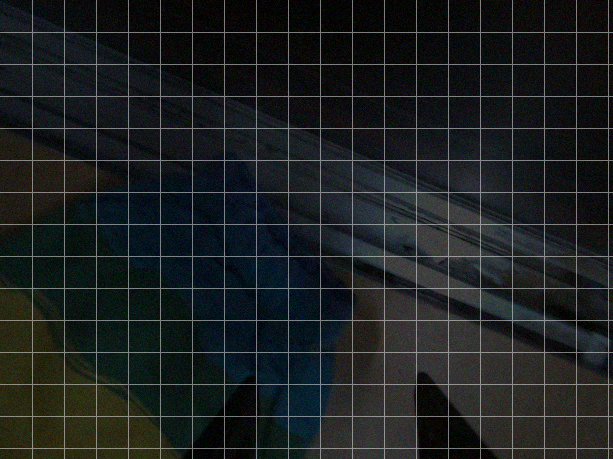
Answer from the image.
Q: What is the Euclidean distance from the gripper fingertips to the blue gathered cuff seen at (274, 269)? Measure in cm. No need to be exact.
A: 5 centimetres.
